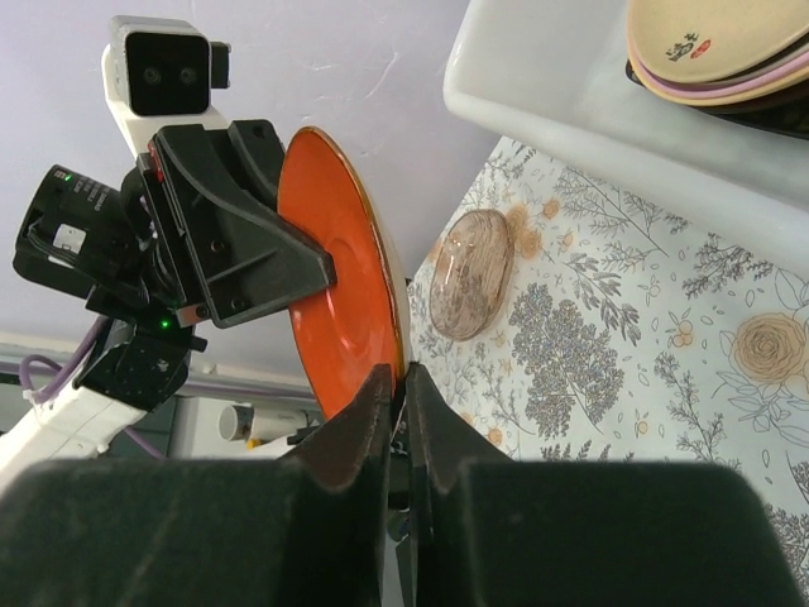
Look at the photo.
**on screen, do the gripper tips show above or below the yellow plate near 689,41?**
below

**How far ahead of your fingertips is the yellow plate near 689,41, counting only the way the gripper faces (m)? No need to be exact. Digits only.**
0.23

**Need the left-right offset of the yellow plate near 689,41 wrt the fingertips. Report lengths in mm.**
168 right

